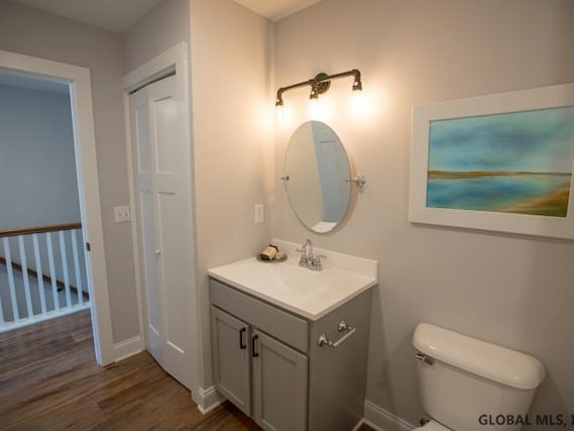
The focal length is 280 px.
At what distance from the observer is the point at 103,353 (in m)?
2.16

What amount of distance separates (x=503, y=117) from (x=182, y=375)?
2.35m

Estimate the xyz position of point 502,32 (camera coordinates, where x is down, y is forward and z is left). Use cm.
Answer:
(-73, 115, -86)

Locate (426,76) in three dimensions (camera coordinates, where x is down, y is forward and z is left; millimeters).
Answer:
(-659, 1352, -658)

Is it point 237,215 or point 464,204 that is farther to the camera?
point 237,215

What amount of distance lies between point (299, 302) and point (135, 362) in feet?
5.76

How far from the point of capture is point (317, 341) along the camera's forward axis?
124cm

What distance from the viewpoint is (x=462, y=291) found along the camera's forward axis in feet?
4.35

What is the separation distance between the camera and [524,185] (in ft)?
3.72

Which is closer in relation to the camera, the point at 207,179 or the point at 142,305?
the point at 207,179

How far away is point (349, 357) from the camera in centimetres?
150

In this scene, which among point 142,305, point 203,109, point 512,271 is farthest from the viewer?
point 142,305

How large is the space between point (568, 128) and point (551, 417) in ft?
3.74

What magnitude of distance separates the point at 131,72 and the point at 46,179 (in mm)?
2495

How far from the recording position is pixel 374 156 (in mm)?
1551

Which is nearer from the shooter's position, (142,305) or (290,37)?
(290,37)

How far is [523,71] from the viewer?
1121 mm

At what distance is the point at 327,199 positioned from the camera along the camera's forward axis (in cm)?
177

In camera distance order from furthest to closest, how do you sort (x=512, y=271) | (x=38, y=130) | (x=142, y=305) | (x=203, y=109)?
(x=38, y=130), (x=142, y=305), (x=203, y=109), (x=512, y=271)

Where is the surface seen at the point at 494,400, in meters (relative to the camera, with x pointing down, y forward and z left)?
(0.71, 1.11, -0.80)

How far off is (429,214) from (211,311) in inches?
53.7

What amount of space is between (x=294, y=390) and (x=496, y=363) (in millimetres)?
852

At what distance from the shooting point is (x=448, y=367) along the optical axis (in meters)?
1.21
